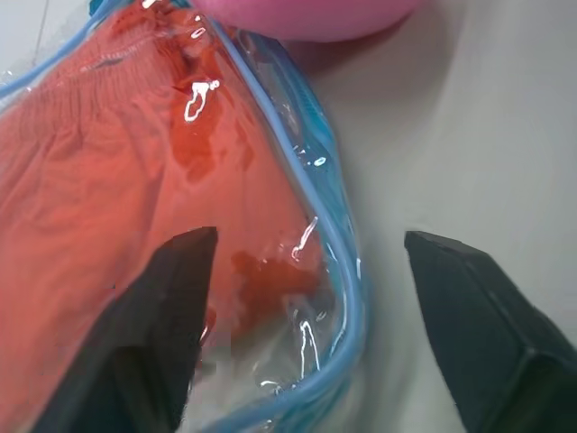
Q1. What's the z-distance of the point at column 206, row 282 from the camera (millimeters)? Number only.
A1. 87

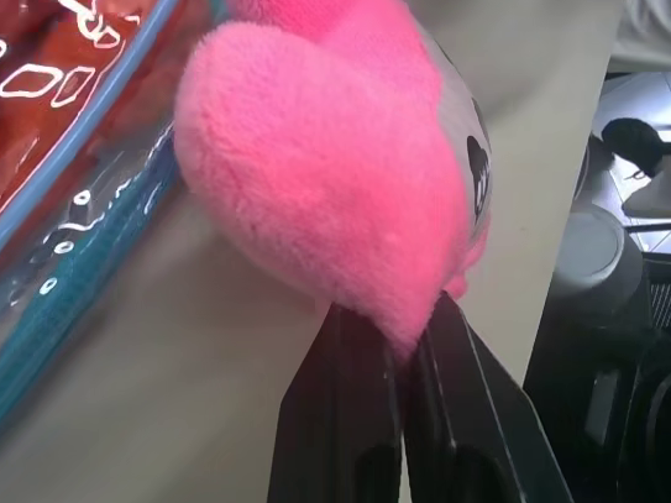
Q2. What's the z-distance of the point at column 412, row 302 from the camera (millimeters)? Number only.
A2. 68

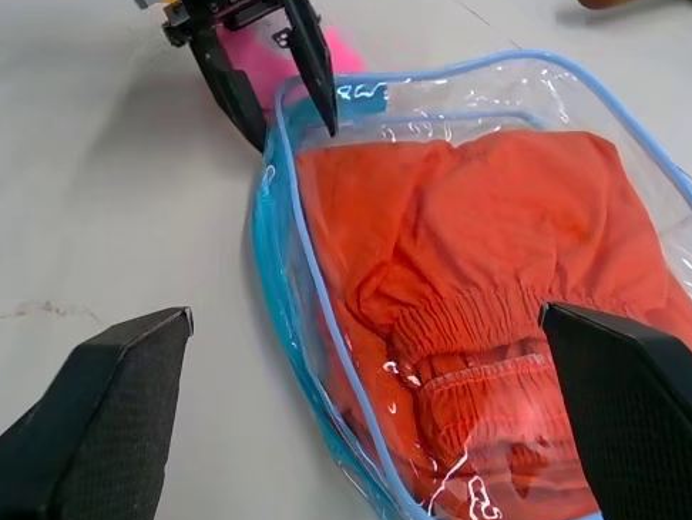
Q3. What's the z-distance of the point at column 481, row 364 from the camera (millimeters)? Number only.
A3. 208

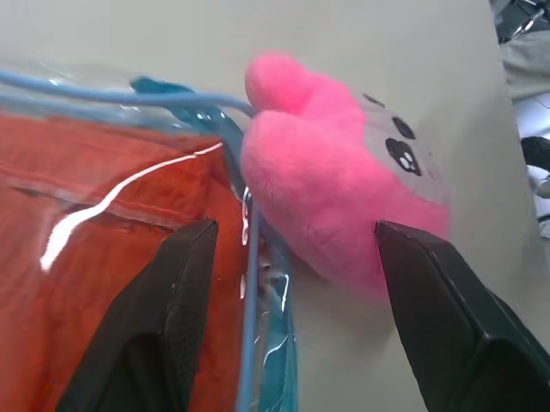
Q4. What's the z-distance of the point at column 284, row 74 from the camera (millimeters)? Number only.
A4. 120

